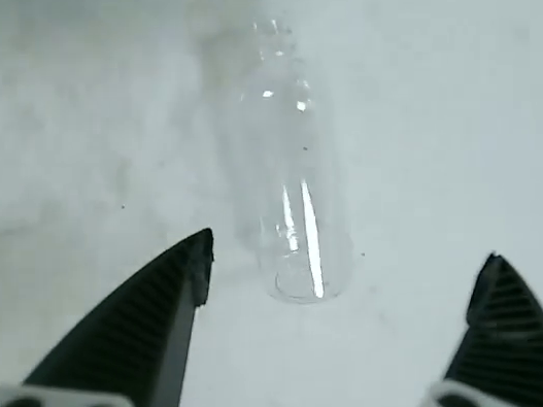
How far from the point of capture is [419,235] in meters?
0.244

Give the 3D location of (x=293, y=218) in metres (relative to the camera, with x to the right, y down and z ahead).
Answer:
(0.011, 0.008, 0.227)

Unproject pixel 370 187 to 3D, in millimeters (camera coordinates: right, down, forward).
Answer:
(49, -8, 230)

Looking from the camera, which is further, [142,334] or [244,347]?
[244,347]

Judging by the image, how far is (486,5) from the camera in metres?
0.215

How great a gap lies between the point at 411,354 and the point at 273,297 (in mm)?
92

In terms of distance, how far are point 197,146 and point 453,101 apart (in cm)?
12.4

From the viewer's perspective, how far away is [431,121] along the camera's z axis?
0.226m

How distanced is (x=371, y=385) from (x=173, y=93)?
19.4 cm

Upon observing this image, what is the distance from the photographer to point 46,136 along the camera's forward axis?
19.2 cm

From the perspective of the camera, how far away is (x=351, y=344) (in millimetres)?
257

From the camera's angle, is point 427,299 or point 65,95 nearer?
point 65,95

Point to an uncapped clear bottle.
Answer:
(292, 190)

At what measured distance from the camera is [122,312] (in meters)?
0.100

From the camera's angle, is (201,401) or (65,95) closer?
(65,95)

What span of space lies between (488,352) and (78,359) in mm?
78

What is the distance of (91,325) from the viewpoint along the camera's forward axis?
0.095 metres

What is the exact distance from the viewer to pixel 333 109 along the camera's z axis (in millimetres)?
214
